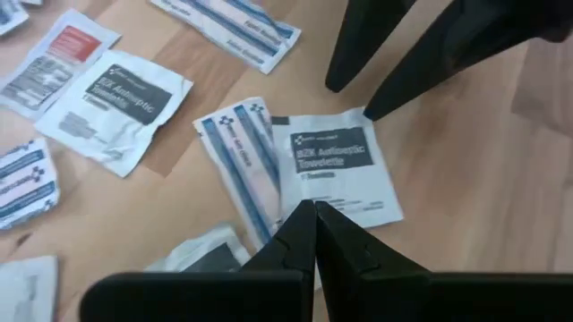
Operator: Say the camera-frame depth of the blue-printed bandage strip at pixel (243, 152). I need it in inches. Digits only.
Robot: 5.3
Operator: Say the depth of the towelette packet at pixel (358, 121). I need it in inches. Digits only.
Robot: 5.7
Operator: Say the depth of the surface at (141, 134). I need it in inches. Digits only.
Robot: 5.3
